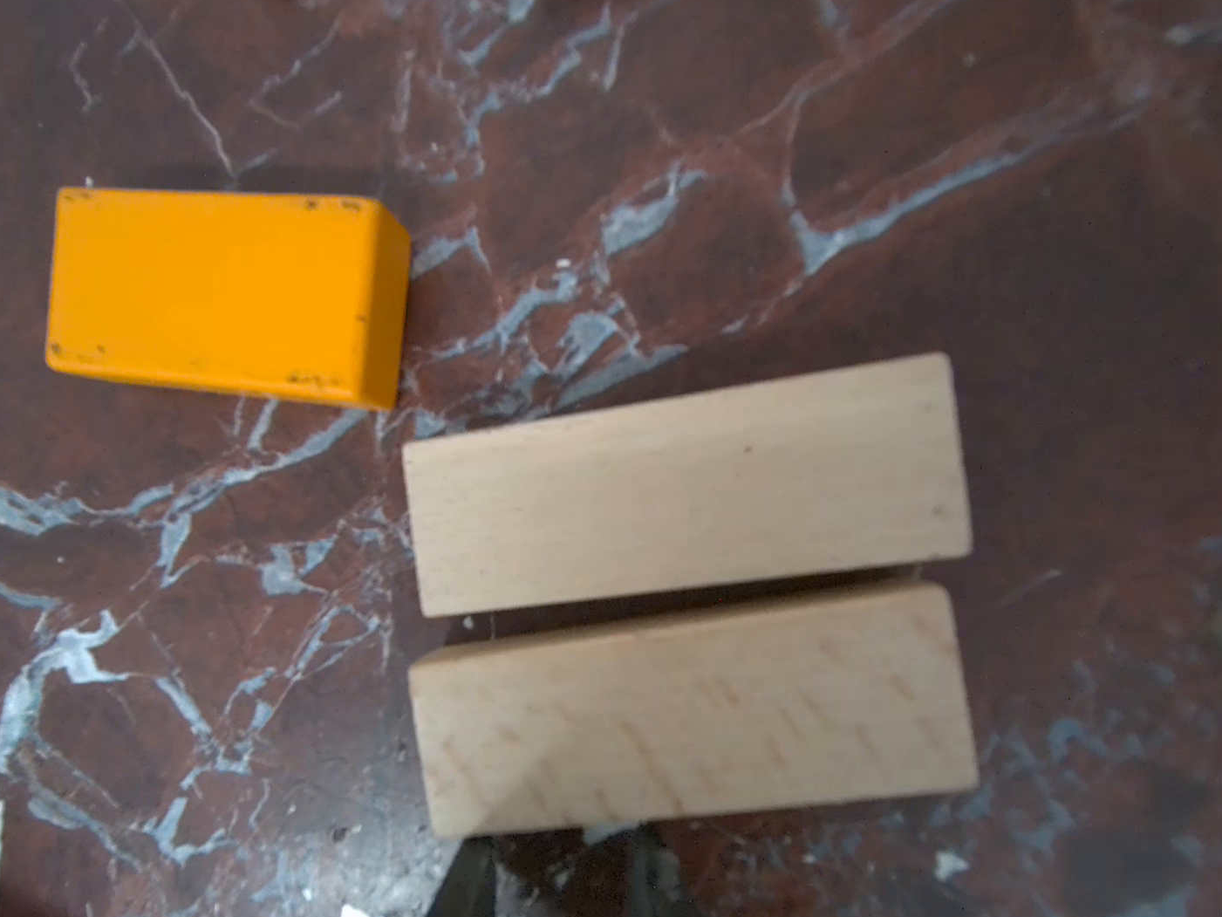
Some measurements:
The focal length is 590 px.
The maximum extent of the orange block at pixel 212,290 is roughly 5.9 centimeters.
